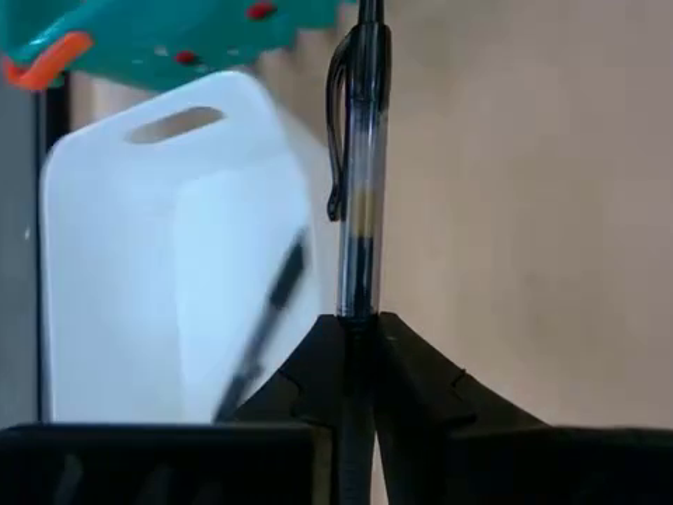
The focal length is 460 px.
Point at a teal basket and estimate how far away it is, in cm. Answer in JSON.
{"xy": [145, 42], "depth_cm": 21.4}
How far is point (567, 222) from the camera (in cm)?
18.9
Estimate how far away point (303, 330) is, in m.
0.245
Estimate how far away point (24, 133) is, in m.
1.892
